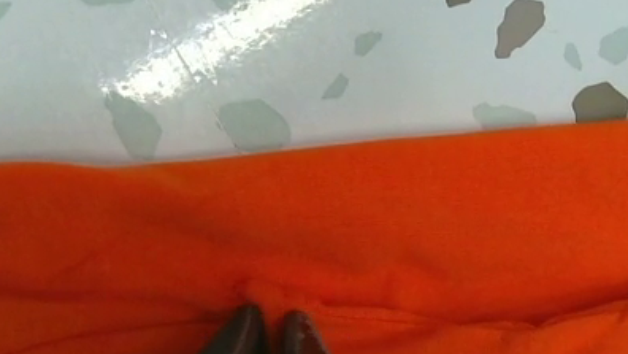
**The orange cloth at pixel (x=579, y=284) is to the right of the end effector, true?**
Yep.

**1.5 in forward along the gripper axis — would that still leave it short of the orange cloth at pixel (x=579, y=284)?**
Nope.

